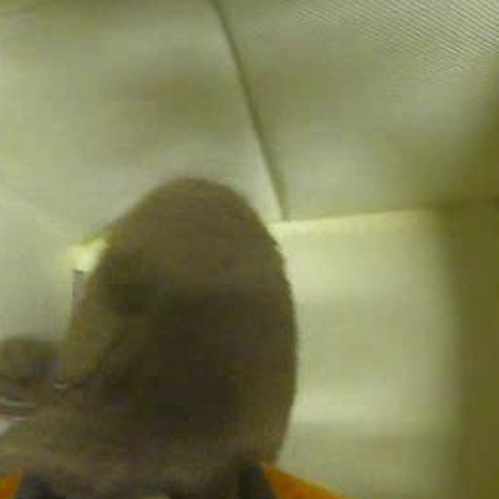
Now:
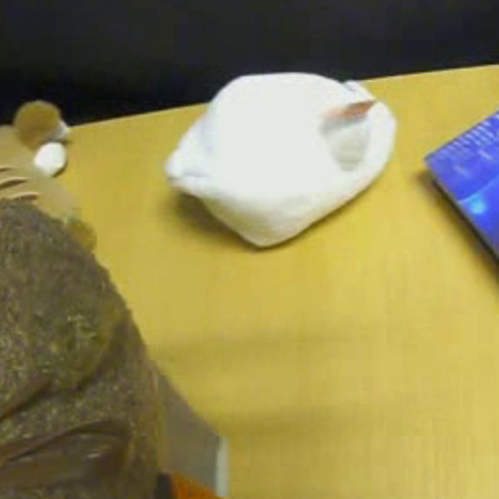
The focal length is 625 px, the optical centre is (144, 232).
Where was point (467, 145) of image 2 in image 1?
out of view
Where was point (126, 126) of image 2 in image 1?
out of view
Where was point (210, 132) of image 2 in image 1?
out of view
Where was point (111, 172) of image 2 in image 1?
out of view
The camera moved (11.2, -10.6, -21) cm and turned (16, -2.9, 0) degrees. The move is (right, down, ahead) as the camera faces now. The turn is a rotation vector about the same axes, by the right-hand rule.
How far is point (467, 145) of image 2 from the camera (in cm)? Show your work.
Same point in image 1: out of view, so can't triangulate
Depth by eye ≈ 46.7 cm
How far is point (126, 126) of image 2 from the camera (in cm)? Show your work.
Same point in image 1: out of view, so can't triangulate
Depth by eye ≈ 72.5 cm
